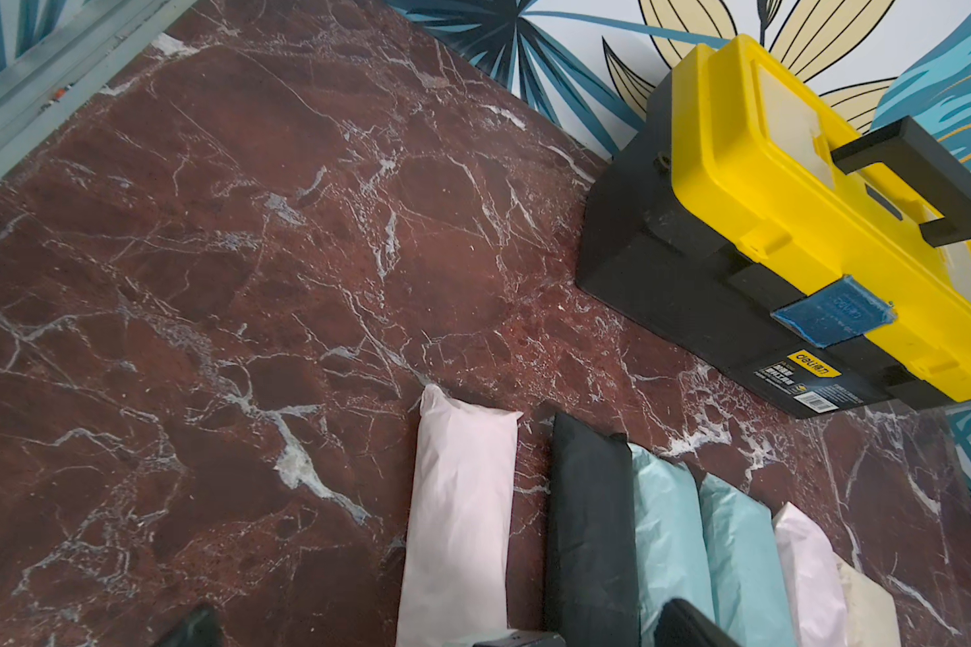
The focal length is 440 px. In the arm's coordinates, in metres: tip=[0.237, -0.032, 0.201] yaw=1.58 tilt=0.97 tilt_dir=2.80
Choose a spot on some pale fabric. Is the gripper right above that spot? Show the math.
Pale fabric: at (452, 604)
Going straight down, the gripper lands at: (290, 591)
Gap right in the picture ≈ 0.082 m
Gap up in the picture ≈ -0.006 m
Picture right, in the arm's axes = (cos(yaw), sin(yaw)) = (cos(1.58), sin(1.58)) = (-0.009, 1.000)
Picture up, in the arm's axes = (-sin(yaw), cos(yaw)) = (-1.000, -0.009)
Move = gap right · picture right + gap up · picture up = 0.082 · (-0.009, 1.000) + (-0.006) · (-1.000, -0.009) = (0.005, 0.082) m
Goal = tip + move = (0.237, -0.032) + (0.005, 0.082) = (0.242, 0.050) m
Length of the move = √(0.005² + 0.082²) = 0.082 m
Lined up (within 0.02 m)? 0.082 ≥ 0.02, so no
